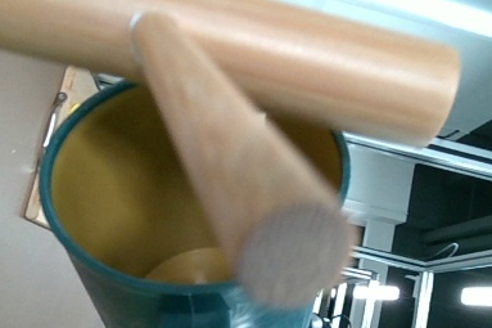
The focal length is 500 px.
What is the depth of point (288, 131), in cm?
13.8
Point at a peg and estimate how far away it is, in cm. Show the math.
Pixel: (235, 183)
Edges: (187, 177), (281, 132)
Span in the image = sqrt((281 - 187)^2 + (177 - 132)^2) = 104 px
True span: about 1.6 cm
Depth = focal length * true span / span in the image = 500 * 1.6 / 104 = 7.7 cm
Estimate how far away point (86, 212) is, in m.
0.131
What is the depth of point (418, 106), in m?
0.101
